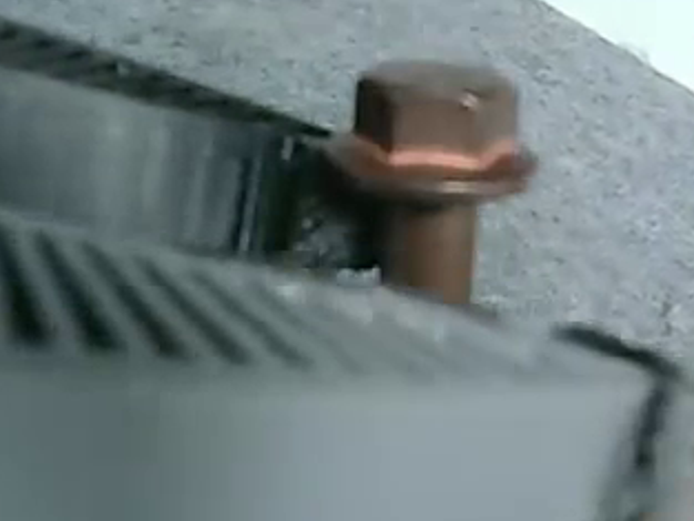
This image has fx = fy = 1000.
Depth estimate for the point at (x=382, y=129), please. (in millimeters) 95 mm
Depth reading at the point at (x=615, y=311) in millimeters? 320 mm
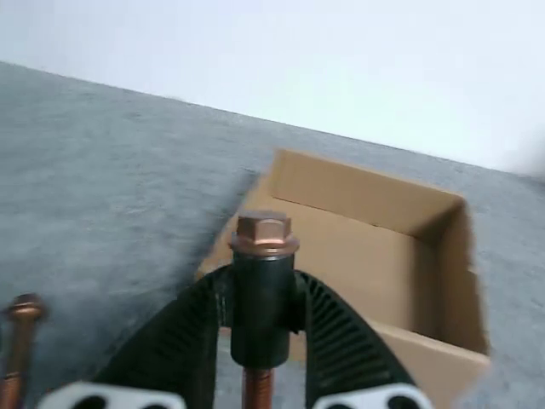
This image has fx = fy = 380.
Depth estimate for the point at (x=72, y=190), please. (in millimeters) 309 mm
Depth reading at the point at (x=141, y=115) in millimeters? 424 mm
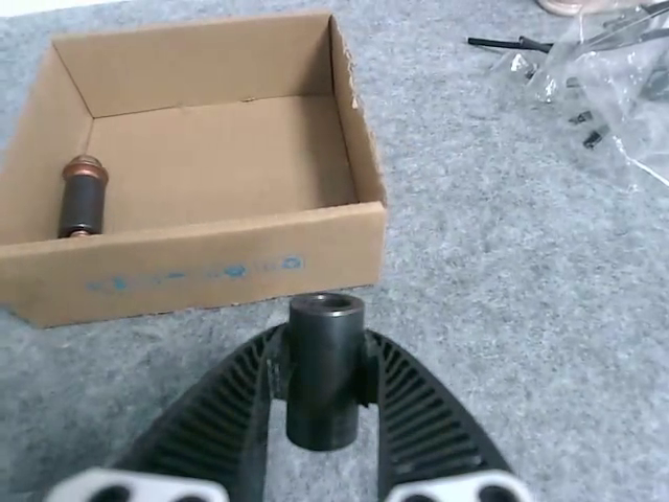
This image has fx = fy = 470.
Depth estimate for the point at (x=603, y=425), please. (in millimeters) 174 mm
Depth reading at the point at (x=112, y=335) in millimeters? 197 mm
